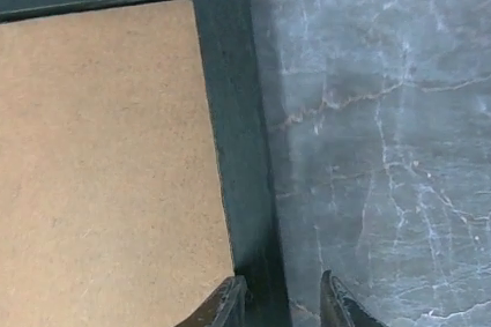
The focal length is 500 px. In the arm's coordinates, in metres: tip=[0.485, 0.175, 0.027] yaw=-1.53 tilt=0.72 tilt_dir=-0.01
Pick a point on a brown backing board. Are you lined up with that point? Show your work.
Brown backing board: at (14, 231)
Spot straight below the gripper: (279, 274)
Error right in the image ≈ -0.087 m
Error up in the image ≈ 0.014 m
Image right, in the arm's axes = (cos(yaw), sin(yaw)) = (cos(-1.53), sin(-1.53)) = (0.041, -0.999)
Image up, in the arm's axes = (-sin(yaw), cos(yaw)) = (0.999, 0.041)
Move = error right * image right + error up * image up = -0.087 * (0.041, -0.999) + 0.014 * (0.999, 0.041) = (0.010, 0.087) m
New position = tip + move = (0.485, 0.175) + (0.010, 0.087) = (0.495, 0.262) m
Distance to move = sqrt(0.010^2 + 0.087^2) = 0.088 m
Lined up (within 0.02 m)? 0.088 >= 0.02, so no
